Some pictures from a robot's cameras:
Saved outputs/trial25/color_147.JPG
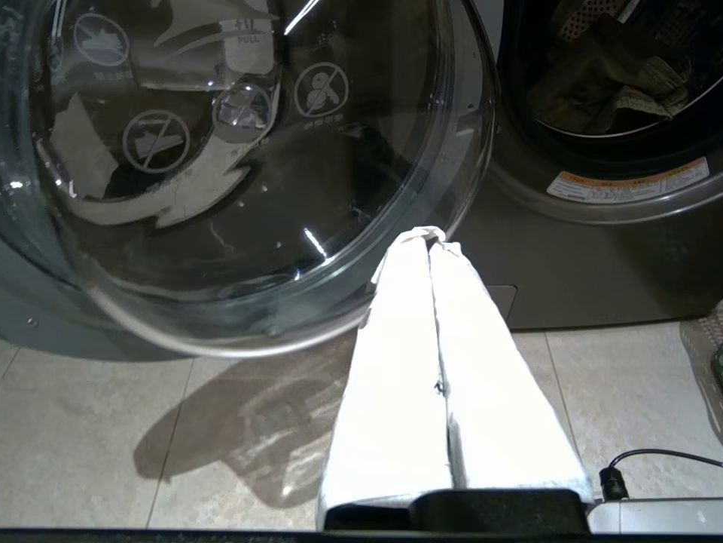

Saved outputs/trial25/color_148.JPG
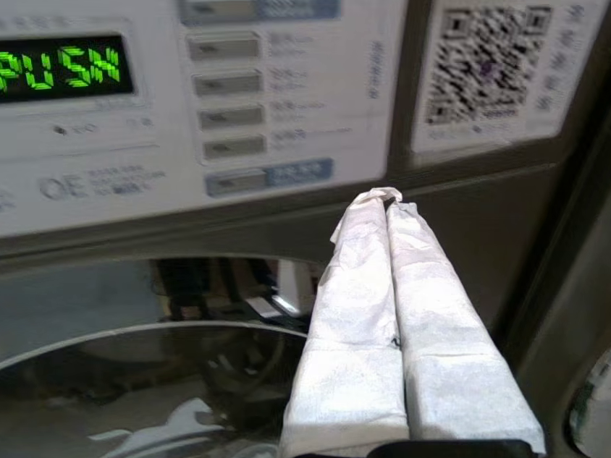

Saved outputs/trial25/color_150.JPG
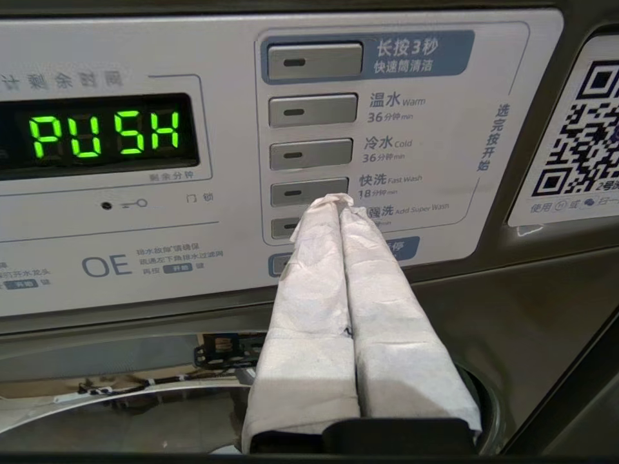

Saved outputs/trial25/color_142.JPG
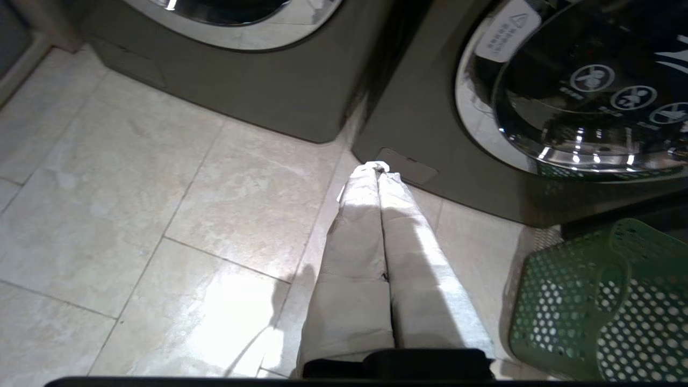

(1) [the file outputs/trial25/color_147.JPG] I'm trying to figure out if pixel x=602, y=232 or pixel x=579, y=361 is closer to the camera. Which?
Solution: Of pixel x=602, y=232 and pixel x=579, y=361, the shallower in depth is pixel x=602, y=232.
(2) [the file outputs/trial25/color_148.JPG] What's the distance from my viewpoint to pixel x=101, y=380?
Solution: Measured from the camera, pixel x=101, y=380 is 30.4 centimetres away.
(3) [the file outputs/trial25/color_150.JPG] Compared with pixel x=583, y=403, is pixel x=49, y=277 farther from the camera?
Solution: No.
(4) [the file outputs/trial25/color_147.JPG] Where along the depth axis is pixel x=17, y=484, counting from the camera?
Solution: Pixel x=17, y=484 sits 79.4 centimetres from the camera.
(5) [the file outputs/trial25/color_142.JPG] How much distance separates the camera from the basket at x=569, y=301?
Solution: By my estimate, the basket at x=569, y=301 is 79.0 centimetres from the camera.
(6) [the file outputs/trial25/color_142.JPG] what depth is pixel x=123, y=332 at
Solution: Measured from the camera, pixel x=123, y=332 is 78.3 centimetres away.
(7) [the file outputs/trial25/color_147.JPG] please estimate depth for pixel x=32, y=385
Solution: Relative to the camera, pixel x=32, y=385 sits at a depth of 91.6 centimetres.
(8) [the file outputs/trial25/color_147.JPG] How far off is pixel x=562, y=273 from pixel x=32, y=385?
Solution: The direct distance between pixel x=32, y=385 and pixel x=562, y=273 works out to 97.3 centimetres.
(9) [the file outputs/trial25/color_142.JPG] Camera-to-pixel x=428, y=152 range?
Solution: Pixel x=428, y=152 has a depth from the camera of 84.0 centimetres.
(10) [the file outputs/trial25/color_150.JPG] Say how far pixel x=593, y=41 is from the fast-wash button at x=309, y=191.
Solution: Pixel x=593, y=41 and the fast-wash button at x=309, y=191 sit about 10.5 centimetres from each other.
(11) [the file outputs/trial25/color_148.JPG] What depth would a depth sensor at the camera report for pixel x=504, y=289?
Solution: Pixel x=504, y=289 lies at roughly 38.0 centimetres from the camera.
